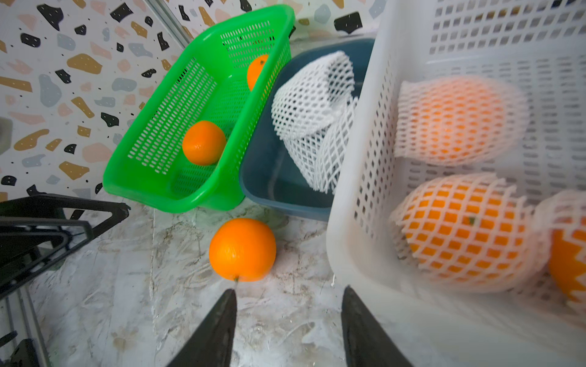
So how far away from us is the surface at column 210, row 97 in this picture? [mm] A rough figure will do. Reply in plain English.
Somewhere near 477 mm.

What's the difference between how far the surface at column 72, row 296 is and how far the surface at column 305, row 182 is from the camera? [mm] A rough figure will do. Reply in plain English.
96 mm.

how far is the surface at column 491, row 289 from the surface at column 72, row 296 in real life
[mm] A rough figure will do. Reply in plain English.
roughly 615 mm

